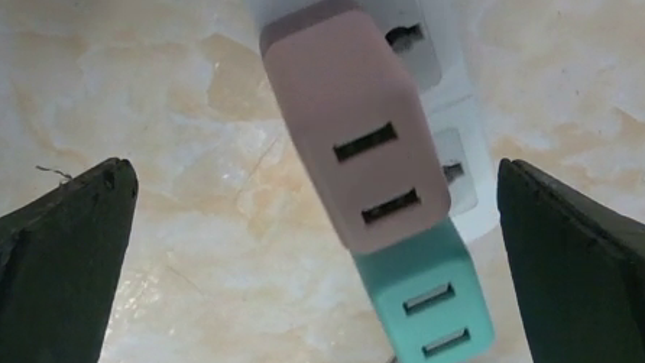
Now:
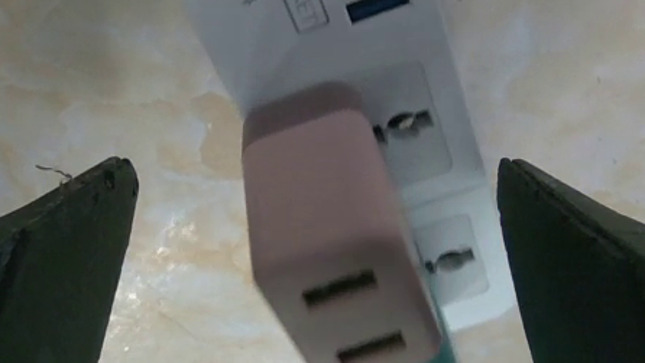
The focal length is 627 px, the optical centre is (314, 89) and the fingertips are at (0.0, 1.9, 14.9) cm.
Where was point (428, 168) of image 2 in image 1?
[421, 81]
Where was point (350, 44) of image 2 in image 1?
out of view
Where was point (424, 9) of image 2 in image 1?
out of view
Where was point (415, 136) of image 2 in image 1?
[409, 50]
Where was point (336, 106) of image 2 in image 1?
[345, 8]
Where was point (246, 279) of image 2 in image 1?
[250, 225]
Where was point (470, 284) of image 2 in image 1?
[461, 199]
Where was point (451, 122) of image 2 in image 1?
[439, 37]
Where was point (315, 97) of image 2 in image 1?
[325, 6]
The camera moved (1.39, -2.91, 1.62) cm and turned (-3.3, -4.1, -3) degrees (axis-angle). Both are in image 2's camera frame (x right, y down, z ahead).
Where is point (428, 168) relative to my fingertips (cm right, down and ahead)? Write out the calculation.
Same point in image 1: (421, 81)
Lens distortion: small
With the camera's turn undone = (421, 81) rotated by (3.3, 4.1, 3) degrees = (469, 51)
Parallax in y = 51 - 168 = -117 px
Pixels from centre = 51 - 89 = -38 px
Depth = (focal length × move down - pixels from centre × move ahead) / parallax = (627 × (-2.91) - (-38) × 1.62) / (-117) = (-1824.57 - (-61.56)) / (-117) = -1763.01 / (-117) = 15.1 cm
Right of the camera = (x - centre x) × depth / focal length = (428 - 314) × 15.1 / 627 = 2.7 cm
Down from the camera = (y - centre y) × depth / focal length = (168 - 89) × 15.1 / 627 = 1.9 cm
Offset = (right, down, depth) - fingertips = (2.7, 1.9, 15.1) - (0.0, 1.9, 14.9) = (2.7, 0.0, 0.2) cm
Between the fingers? maybe
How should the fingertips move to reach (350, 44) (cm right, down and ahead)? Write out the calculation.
Same point in image 1: out of view, so can't triangulate
Depth by eye ≈ 13.1 cm
Right of the camera = (x - centre x) × depth / focal length = (350 - 314) × 13.1 / 627 = 0.8 cm
Down from the camera = (y - centre y) × depth / focal length = (44 - 89) × 13.1 / 627 = -0.9 cm
Offset = (right, down, depth) - fingertips = (0.8, -0.9, 13.1) - (0.0, 1.9, 14.9) = (0.8, -2.8, -1.8) cm
Between the fingers? no
